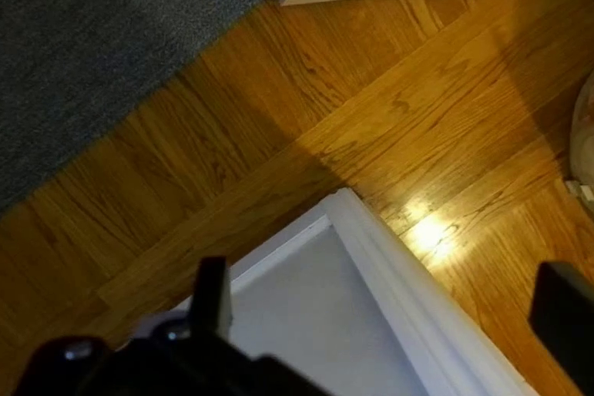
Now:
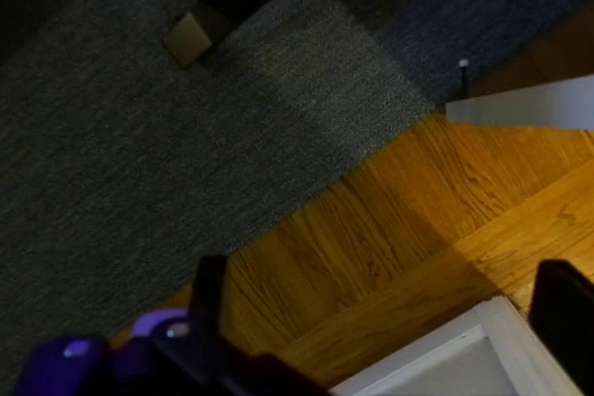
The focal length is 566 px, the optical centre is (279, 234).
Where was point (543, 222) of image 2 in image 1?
[380, 111]
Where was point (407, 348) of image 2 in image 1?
[259, 249]
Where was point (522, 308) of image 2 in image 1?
[366, 198]
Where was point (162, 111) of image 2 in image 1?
out of view
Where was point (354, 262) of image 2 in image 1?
[198, 165]
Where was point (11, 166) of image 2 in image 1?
out of view
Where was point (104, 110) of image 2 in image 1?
out of view
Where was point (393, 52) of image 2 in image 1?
out of view
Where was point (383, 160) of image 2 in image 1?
[218, 52]
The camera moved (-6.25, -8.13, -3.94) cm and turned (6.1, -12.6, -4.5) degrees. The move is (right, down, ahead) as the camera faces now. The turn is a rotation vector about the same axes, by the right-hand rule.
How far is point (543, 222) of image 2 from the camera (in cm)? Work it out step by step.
Same point in image 1: (380, 111)
Lens distortion: small
Corrected for the turn = (380, 111) rotated by (-6.1, 12.6, 4.5) degrees = (521, 181)
Disparity in y = 181 - 222 = -41 px
Pixels from centre = 181 - 234 = -53 px
Depth = (focal length · move down - pixels from centre · move ahead) / disparity = (566 · (-8.13) - (-53) · (-3.94)) / (-41) = (-4601.58 - 208.82) / (-41) = -4810.4 / (-41) = 117.3 cm
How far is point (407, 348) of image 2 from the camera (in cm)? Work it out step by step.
Same point in image 1: (259, 249)
Lens distortion: small
Corrected for the turn = (259, 249) rotated by (-6.1, 12.6, 4.5) degrees = (381, 314)
Disparity in y = 314 - 348 = -34 px
Pixels from centre = 314 - 234 = 80 px
Depth = (focal length · move down - pixels from centre · move ahead) / disparity = (566 · (-8.13) - 80 · (-3.94)) / (-34) = (-4601.58 - (-315.2)) / (-34) = -4286.38 / (-34) = 126.1 cm
